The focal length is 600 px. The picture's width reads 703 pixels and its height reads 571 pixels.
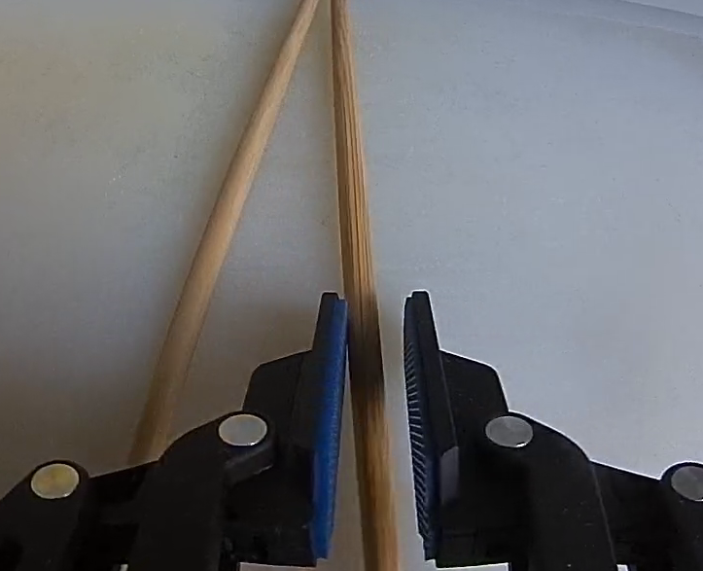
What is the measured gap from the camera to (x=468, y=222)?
148mm

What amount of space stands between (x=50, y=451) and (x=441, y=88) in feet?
0.483

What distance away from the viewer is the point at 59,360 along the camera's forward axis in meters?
0.137

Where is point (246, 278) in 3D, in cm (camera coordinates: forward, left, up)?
(14.5, 2.5, 0.1)

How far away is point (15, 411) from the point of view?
13.1 centimetres

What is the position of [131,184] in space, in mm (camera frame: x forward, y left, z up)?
(162, 63, 27)

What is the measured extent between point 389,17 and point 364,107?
0.146 feet

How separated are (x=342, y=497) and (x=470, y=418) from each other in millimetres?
43

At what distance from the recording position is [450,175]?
0.508 ft

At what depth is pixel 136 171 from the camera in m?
0.164

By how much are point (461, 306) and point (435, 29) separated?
10.0cm

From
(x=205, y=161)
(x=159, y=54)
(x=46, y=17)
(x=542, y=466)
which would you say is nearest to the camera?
(x=542, y=466)

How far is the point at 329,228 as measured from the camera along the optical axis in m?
0.150

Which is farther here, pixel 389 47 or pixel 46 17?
pixel 46 17

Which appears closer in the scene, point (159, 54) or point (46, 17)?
point (159, 54)

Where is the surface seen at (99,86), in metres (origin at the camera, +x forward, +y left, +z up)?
(0.184, 0.087, 0.065)

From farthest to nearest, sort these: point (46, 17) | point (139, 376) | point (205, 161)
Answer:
point (46, 17) > point (205, 161) > point (139, 376)

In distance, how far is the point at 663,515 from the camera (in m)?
0.066

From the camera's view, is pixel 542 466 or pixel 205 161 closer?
pixel 542 466

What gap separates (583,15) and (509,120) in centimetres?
6.3

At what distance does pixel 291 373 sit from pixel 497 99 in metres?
0.109

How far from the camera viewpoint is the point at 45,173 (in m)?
0.167

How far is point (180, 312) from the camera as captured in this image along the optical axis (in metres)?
0.141
